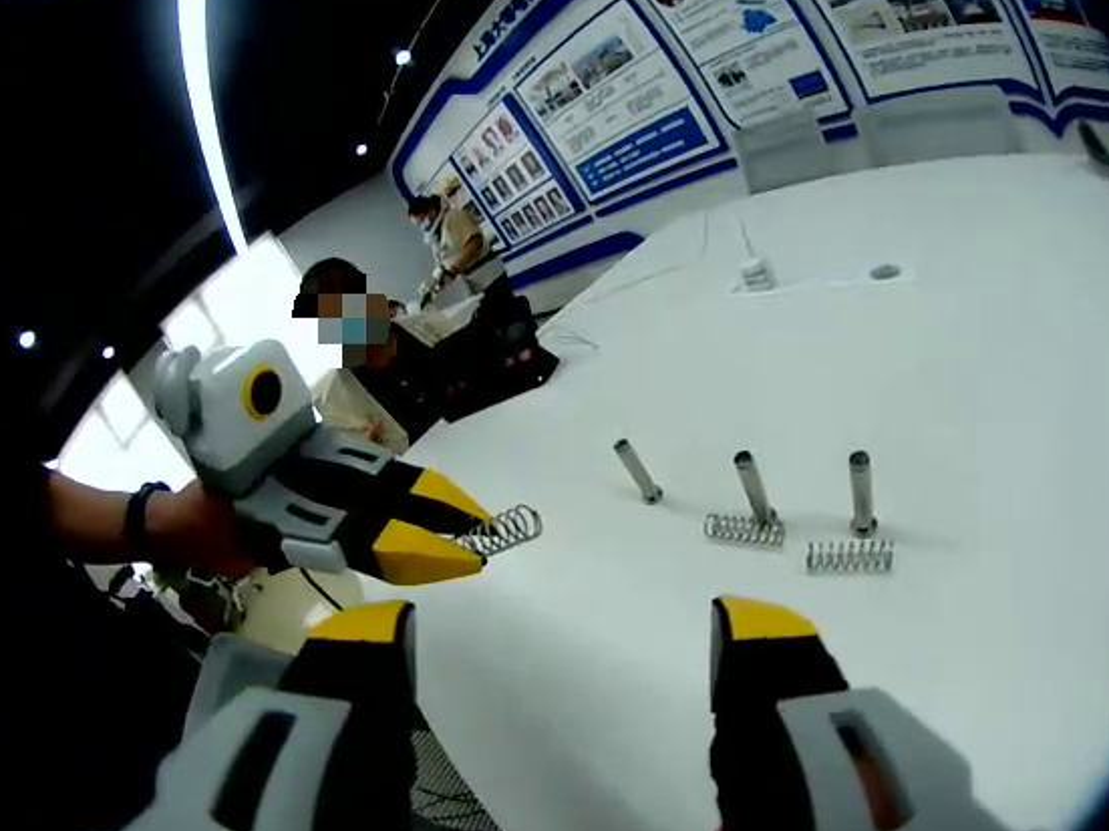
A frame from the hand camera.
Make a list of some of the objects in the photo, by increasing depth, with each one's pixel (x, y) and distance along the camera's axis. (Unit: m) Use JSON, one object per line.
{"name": "metal pin", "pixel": [864, 522], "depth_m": 0.185}
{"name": "metal pin", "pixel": [745, 465], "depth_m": 0.217}
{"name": "metal pin", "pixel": [651, 491], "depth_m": 0.312}
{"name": "black bag", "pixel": [498, 357], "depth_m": 0.675}

